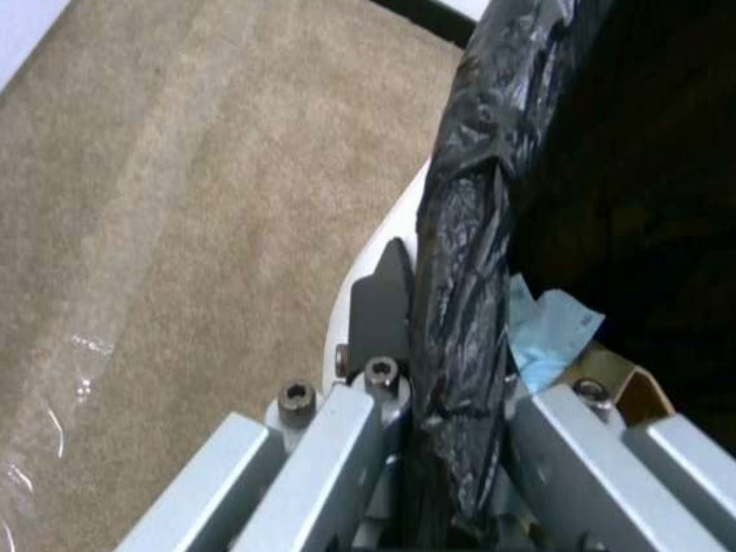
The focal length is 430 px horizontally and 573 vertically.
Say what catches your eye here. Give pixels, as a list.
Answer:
- light-blue wad (552, 331)

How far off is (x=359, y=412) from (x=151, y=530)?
3.7cm

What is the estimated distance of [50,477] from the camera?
1.214 feet

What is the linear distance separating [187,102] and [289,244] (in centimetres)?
21.8

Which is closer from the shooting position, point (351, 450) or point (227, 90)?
point (351, 450)

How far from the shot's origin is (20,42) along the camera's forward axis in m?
0.50

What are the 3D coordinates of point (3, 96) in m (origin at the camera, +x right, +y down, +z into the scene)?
(-0.426, -0.158, 0.495)

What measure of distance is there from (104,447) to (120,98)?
1.138ft

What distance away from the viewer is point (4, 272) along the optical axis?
1.396ft

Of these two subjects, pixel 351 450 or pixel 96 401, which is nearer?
pixel 351 450

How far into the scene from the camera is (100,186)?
497mm

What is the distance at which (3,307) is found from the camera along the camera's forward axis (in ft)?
1.35

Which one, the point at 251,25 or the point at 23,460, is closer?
the point at 23,460

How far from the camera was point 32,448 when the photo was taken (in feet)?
1.23

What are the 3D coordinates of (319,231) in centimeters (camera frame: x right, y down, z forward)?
(-6.5, -4.5, 57.4)

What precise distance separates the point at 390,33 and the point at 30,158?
0.61 meters

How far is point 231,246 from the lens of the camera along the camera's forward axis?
520 mm

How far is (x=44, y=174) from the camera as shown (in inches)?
18.93
